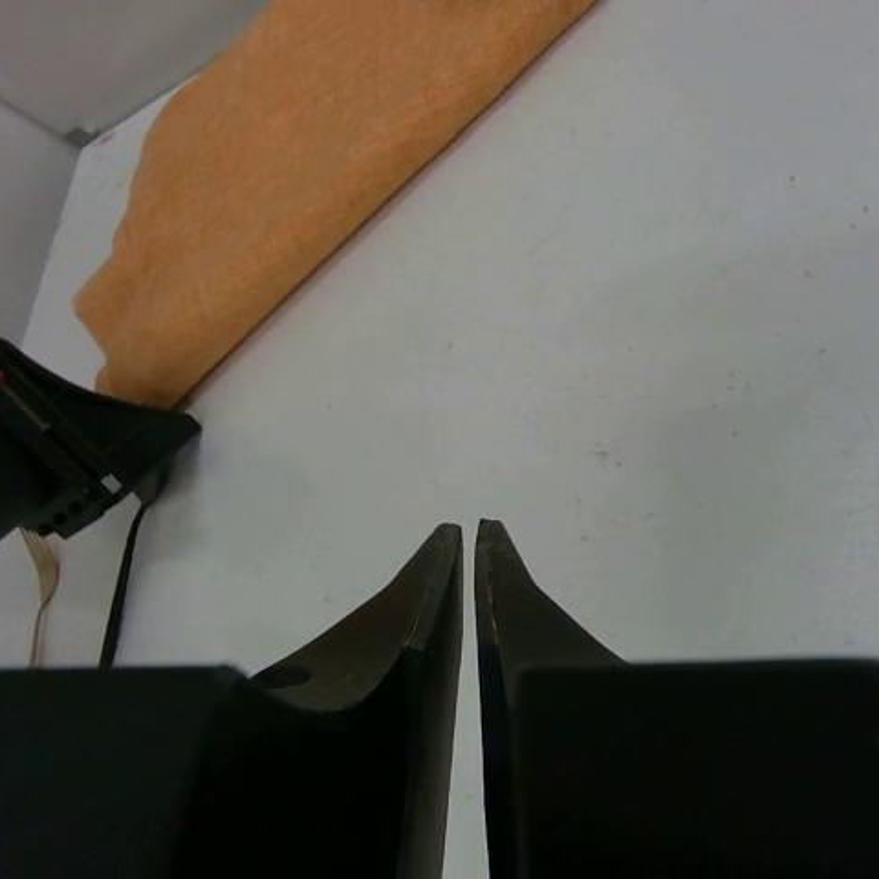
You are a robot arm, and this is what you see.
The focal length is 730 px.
fingertip-to-cloth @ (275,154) lateral offset	Left 5.3 inches
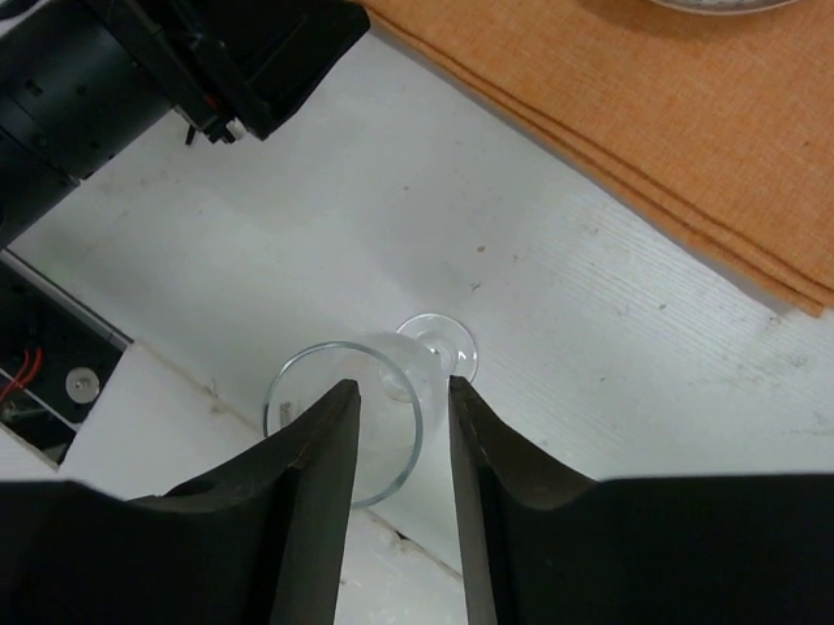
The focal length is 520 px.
fingertip-to-cloth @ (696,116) lateral offset	Right 7.3 inches
